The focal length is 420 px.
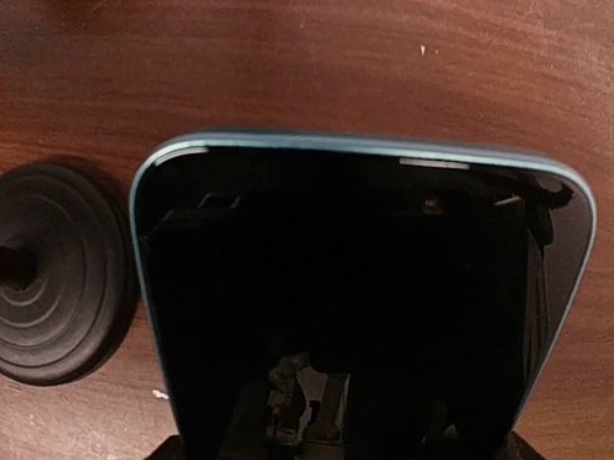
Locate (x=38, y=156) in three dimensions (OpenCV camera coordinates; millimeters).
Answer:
(-147, -40, 197)

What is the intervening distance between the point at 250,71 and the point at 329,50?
0.046m

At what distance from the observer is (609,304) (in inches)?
8.15

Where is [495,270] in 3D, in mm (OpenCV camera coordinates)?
(30, 6, 62)

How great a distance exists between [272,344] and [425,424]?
0.117ft

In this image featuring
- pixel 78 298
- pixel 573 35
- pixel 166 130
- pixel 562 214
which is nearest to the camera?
pixel 562 214

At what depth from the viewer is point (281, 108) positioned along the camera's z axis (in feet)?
0.692

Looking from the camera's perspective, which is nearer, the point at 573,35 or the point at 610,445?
the point at 610,445

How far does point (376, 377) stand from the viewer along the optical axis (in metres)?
0.072

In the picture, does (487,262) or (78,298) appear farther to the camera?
(78,298)

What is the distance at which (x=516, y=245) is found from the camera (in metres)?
0.059

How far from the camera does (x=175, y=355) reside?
0.069 m

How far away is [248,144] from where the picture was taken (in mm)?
55

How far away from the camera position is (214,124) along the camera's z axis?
0.206m

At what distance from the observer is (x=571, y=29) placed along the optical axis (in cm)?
24.3

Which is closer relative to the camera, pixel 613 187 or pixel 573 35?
pixel 613 187

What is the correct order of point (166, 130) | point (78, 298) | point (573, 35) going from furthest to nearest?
point (573, 35) → point (166, 130) → point (78, 298)

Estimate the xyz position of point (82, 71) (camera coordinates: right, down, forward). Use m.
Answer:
(-0.130, -0.091, 0.207)

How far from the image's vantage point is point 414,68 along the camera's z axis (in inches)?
8.74

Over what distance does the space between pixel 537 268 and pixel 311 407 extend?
0.048 m

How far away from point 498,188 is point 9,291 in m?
0.207

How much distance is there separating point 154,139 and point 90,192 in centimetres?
4.3

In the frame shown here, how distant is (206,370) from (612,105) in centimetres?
30.7
